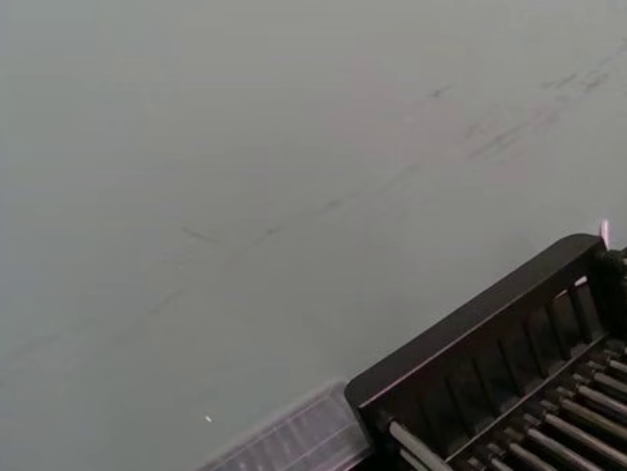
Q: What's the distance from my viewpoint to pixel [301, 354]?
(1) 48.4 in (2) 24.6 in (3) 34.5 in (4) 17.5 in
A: 4
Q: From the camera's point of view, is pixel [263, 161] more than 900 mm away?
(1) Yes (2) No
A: 2
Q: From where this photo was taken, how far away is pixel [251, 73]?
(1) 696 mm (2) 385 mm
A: 2
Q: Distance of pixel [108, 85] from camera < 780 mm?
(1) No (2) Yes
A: 2
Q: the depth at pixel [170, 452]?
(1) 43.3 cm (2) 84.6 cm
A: 1
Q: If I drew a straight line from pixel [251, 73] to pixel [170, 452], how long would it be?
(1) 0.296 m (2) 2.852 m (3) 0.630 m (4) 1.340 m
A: 1
